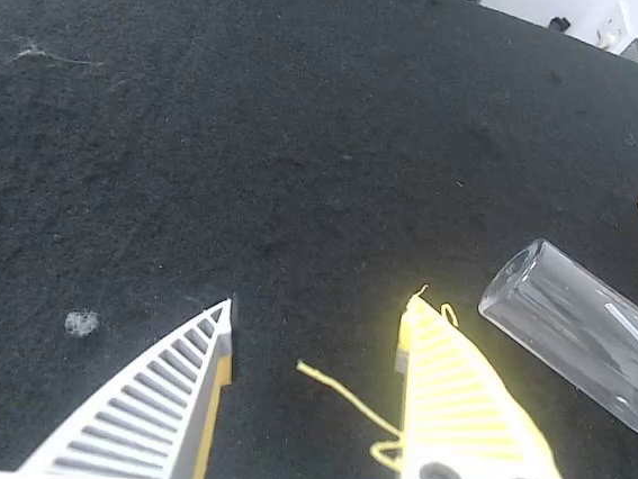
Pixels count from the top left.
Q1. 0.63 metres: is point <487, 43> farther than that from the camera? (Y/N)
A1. N

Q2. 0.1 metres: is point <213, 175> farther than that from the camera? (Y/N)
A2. Y

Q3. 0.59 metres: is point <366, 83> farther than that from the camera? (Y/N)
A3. N

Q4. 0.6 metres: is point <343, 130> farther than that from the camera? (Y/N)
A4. N

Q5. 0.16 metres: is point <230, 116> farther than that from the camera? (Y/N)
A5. Y

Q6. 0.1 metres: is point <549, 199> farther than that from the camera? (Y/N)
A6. Y

